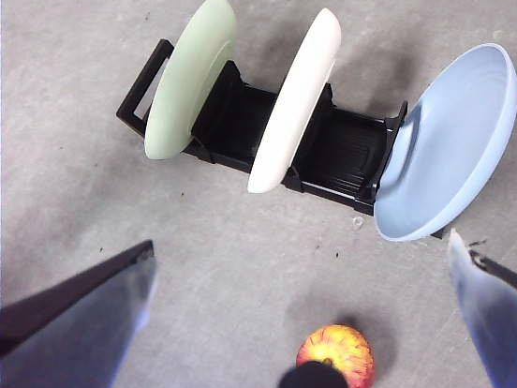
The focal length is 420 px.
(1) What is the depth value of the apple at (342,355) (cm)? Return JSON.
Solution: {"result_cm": 9.3}
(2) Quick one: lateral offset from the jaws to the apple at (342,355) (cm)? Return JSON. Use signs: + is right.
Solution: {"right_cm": 0.8}
